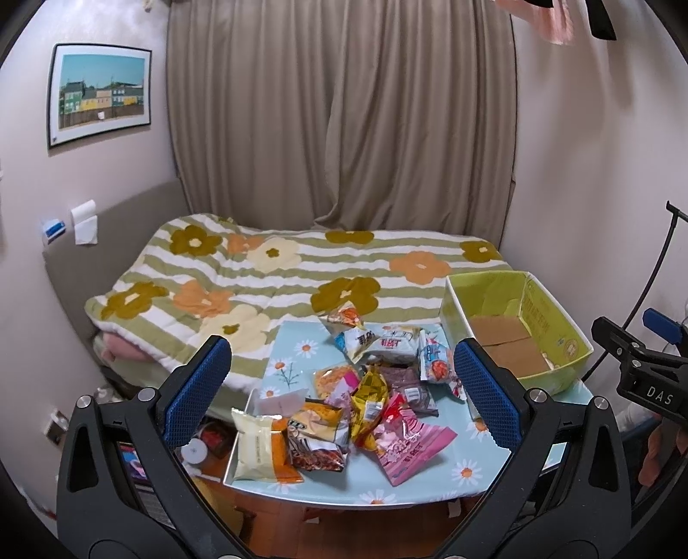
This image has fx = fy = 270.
So how far away from us is the spot at [535, 137] in this picture?
104.0 centimeters

Quick sanity check: the spot at [281, 456] more than 20 centimeters out from the camera?
Yes

Taking 300 centimeters as the threshold, is the spot at [230, 287] beyond it from the camera?
No

